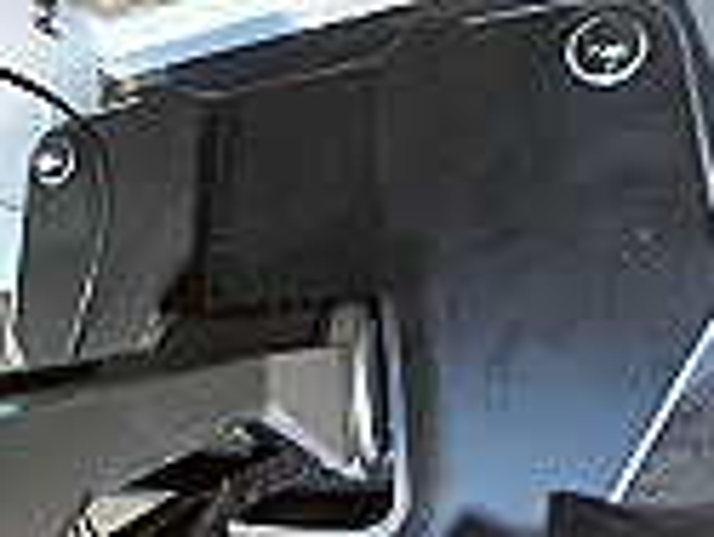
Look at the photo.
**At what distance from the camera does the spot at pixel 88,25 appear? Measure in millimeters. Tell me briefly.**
Depth: 770 mm.

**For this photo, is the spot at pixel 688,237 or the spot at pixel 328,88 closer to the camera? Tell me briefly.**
That would be the spot at pixel 688,237.

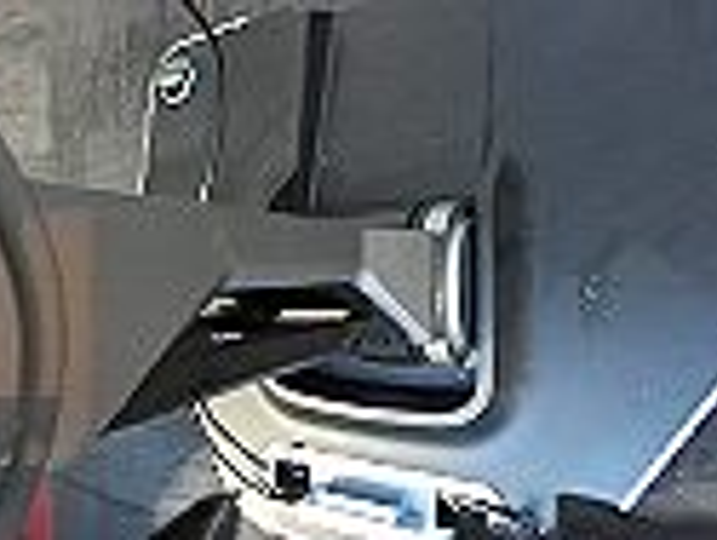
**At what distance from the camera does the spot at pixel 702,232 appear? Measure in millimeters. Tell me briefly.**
Depth: 377 mm.

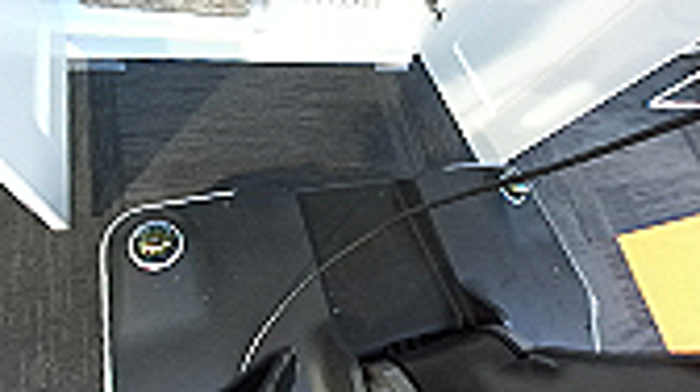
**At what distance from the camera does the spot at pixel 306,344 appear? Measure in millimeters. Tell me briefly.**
Depth: 418 mm.

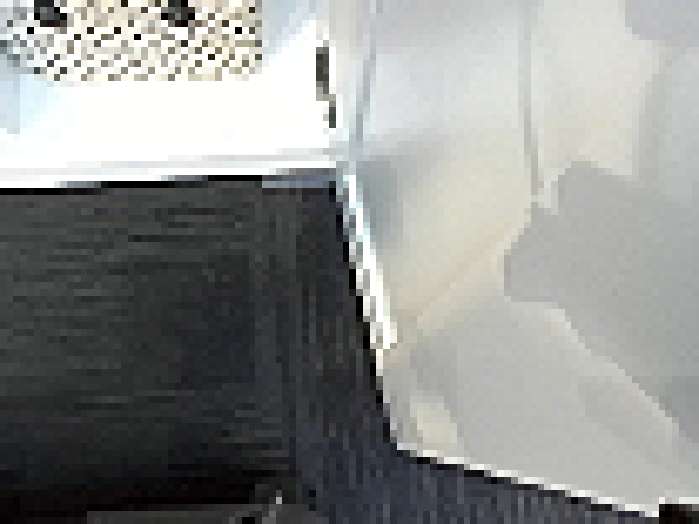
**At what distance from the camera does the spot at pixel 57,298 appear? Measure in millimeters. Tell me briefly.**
Depth: 792 mm.

